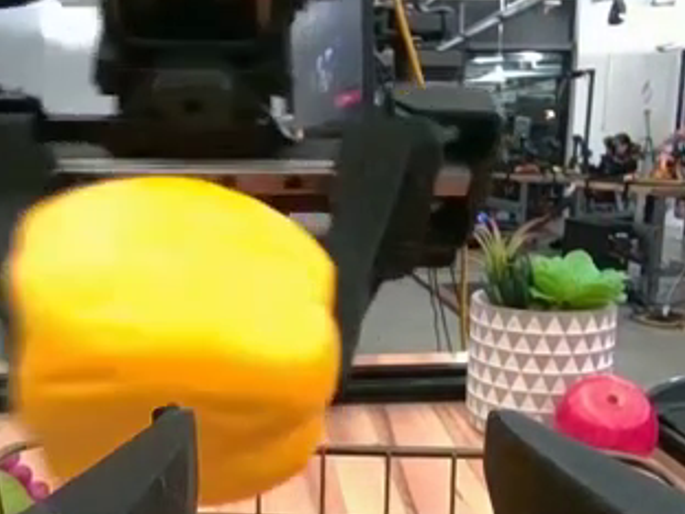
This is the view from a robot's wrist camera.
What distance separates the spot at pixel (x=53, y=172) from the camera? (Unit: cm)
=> 19.5 centimetres, roughly.
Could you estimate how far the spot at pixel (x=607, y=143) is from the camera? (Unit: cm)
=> Around 515.4 centimetres.
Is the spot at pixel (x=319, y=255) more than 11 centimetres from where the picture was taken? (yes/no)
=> Yes
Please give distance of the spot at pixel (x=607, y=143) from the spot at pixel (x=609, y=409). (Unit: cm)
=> Looks like 495.8 centimetres.
